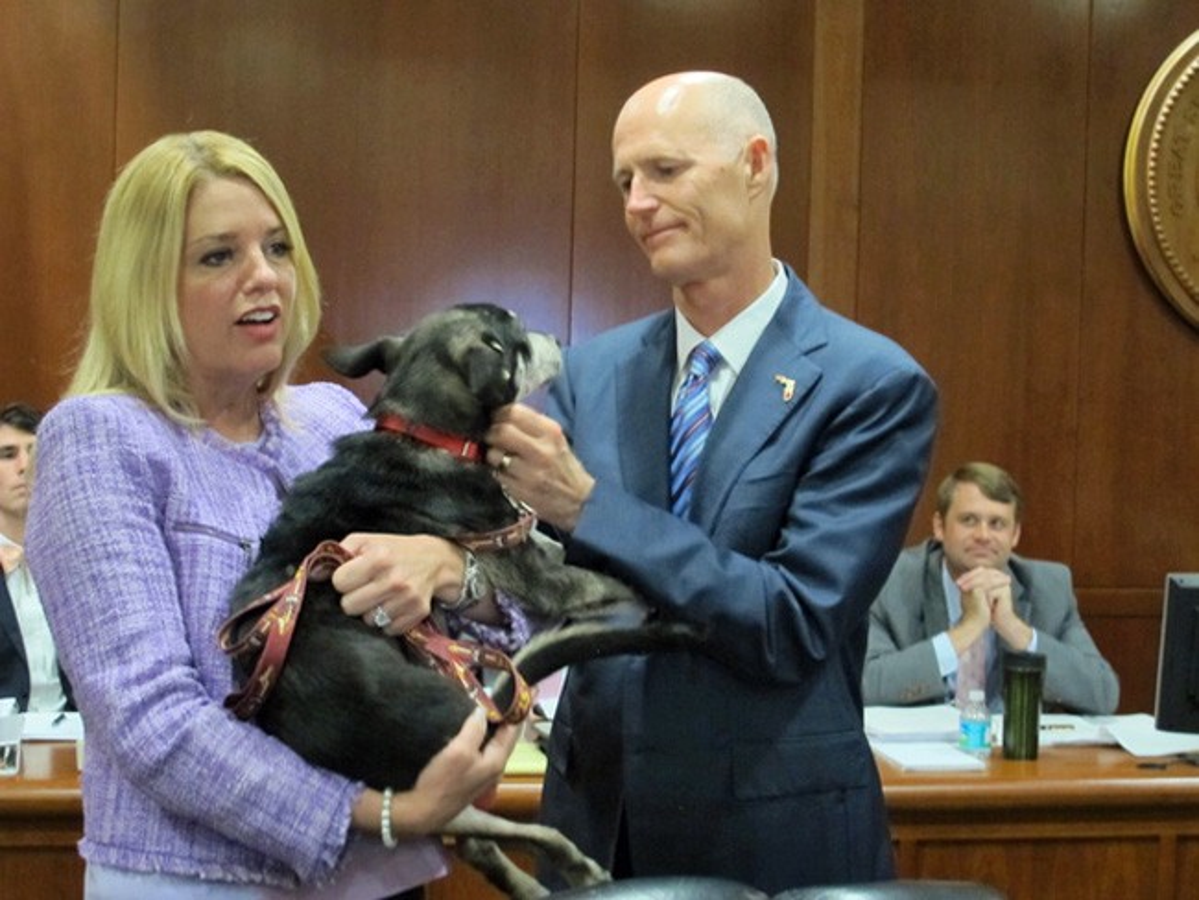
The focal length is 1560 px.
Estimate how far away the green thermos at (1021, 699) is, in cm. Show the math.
Edges: (1024, 651), (1024, 760)
Real size parallel to the image plane ≈ 24.1 cm
Apparent size = 760 − 651 = 109 px
Depth = focal length × real size ÷ apparent size = 1560 × 24.1 ÷ 109 = 344.9 cm
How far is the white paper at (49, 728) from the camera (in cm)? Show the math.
Edges: (22, 726), (83, 726)
Real size parallel to the image plane ≈ 13.9 cm
Apparent size = 83 − 22 = 61 px
Depth = focal length × real size ÷ apparent size = 1560 × 13.9 ÷ 61 = 355.5 cm
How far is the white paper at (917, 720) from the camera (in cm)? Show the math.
Edges: (864, 722), (959, 722)
Real size parallel to the image plane ≈ 22.5 cm
Apparent size = 959 − 864 = 95 px
Depth = focal length × real size ÷ apparent size = 1560 × 22.5 ÷ 95 = 369.5 cm
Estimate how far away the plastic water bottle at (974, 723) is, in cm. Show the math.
Edges: (973, 689), (975, 755)
Real size parallel to the image plane ≈ 15.0 cm
Apparent size = √((975 − 973)² + (755 − 689)²) = 66 px
Depth = focal length × real size ÷ apparent size = 1560 × 15.0 ÷ 66 = 354.5 cm
